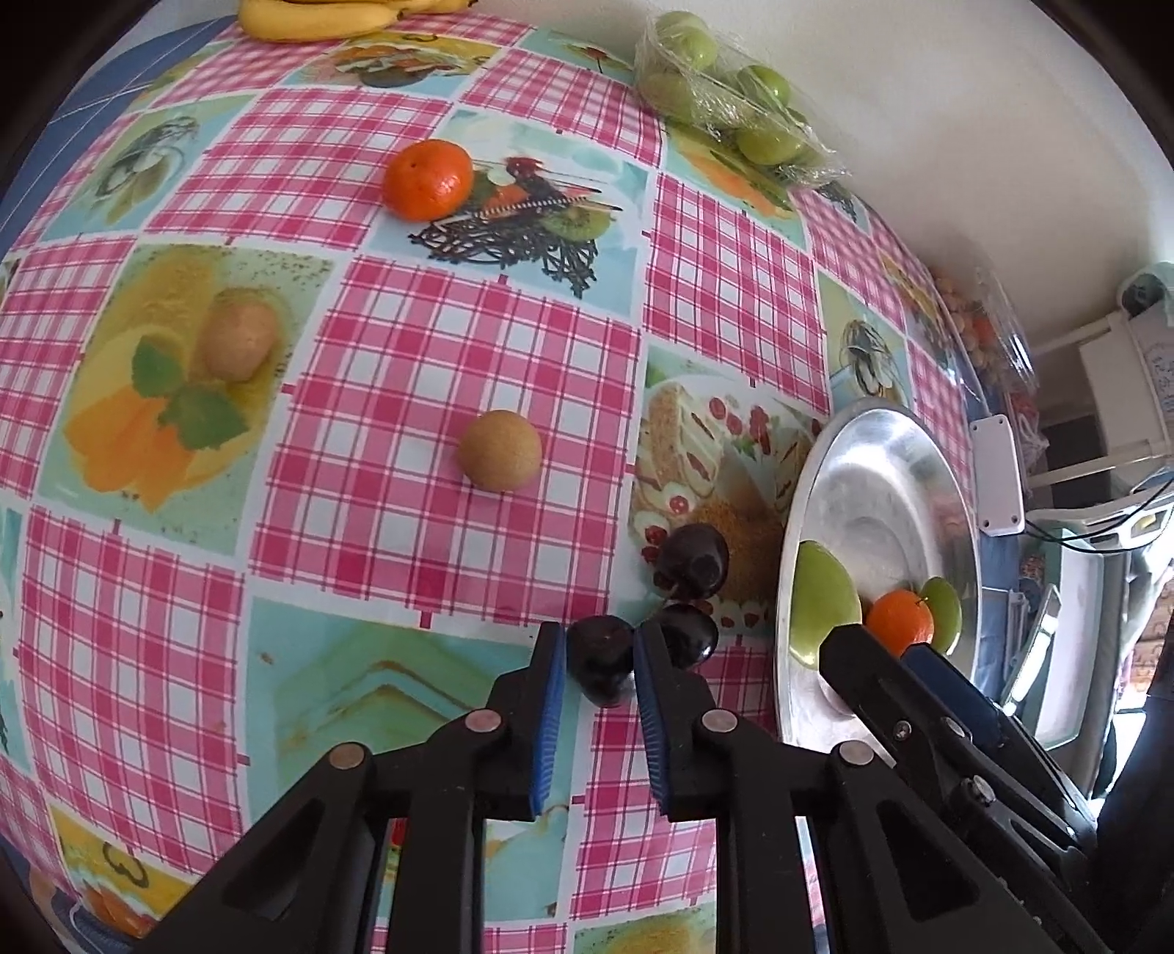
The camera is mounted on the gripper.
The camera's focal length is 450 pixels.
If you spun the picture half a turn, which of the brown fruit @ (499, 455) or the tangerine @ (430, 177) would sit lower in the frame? the tangerine
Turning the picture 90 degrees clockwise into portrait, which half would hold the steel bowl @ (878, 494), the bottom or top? bottom
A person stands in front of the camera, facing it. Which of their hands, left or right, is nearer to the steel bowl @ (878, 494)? left
